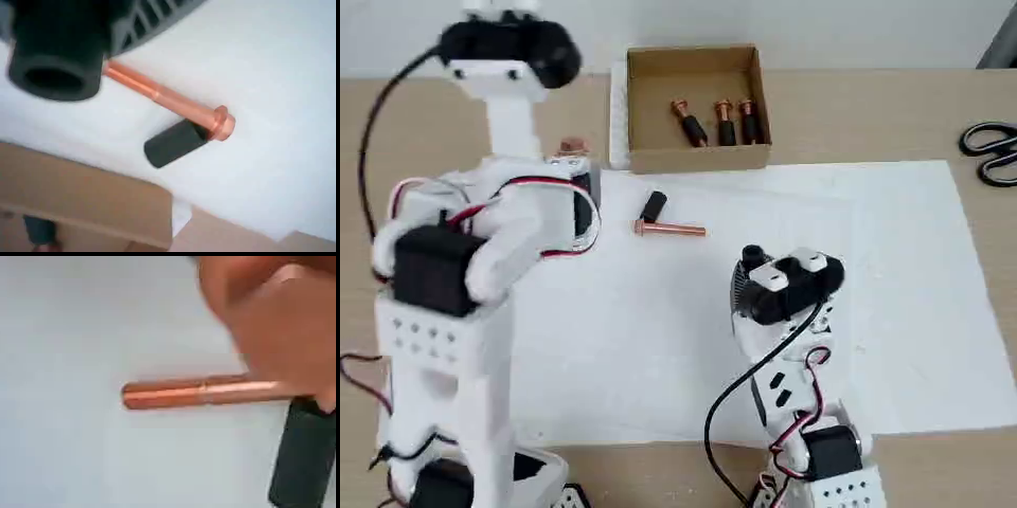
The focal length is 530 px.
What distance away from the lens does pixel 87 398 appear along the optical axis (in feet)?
1.11

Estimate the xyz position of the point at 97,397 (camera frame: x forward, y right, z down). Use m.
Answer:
(0.339, -0.045, 0.010)

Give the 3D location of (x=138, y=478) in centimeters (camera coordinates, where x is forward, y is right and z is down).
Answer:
(33.2, -1.8, 6.0)

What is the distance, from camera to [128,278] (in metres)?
0.36

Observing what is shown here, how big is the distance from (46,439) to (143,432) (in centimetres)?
6.1

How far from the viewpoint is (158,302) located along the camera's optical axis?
361 mm

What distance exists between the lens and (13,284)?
0.34 meters

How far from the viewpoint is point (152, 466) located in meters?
0.34

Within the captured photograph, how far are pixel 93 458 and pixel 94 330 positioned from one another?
0.08 meters

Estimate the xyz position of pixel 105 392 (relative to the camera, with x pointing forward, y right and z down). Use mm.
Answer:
(341, -40, 7)

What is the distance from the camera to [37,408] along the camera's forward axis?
13.02 inches

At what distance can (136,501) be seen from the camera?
1.078 feet

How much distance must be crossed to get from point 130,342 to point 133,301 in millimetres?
29

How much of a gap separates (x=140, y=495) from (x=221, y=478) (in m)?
0.05

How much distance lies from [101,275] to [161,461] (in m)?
0.13

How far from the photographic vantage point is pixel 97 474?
328mm

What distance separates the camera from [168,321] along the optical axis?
35.9 centimetres
